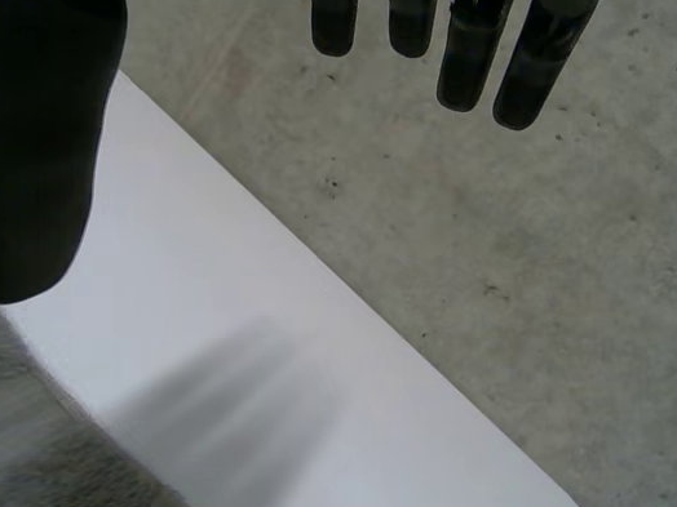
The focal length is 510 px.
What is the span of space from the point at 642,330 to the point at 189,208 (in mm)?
453

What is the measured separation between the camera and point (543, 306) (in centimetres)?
52.9

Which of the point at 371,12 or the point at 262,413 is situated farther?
the point at 371,12

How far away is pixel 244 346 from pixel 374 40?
1.141 ft

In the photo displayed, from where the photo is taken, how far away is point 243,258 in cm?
48.8

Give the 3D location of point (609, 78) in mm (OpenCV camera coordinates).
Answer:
(249, -162, 472)

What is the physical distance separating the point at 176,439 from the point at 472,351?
0.36 metres

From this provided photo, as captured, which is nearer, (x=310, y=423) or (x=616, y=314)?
(x=310, y=423)

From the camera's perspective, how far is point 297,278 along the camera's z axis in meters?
0.53

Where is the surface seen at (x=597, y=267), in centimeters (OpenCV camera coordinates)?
(25.1, 1.3, 50.6)

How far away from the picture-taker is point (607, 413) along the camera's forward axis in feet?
1.73

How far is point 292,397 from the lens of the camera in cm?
38.6

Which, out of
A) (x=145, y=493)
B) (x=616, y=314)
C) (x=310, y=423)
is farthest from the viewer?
(x=616, y=314)

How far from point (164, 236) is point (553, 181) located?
1.216 ft

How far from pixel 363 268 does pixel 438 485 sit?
240 millimetres

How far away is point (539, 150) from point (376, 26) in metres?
0.21

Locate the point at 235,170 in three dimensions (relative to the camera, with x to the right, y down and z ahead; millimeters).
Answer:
(-126, -101, 615)

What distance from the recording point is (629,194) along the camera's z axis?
48.5cm

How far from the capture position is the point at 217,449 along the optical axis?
31.0cm

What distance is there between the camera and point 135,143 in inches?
20.44

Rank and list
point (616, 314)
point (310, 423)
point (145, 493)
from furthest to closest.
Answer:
1. point (616, 314)
2. point (310, 423)
3. point (145, 493)

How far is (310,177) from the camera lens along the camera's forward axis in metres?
0.58

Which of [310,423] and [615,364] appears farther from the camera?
[615,364]
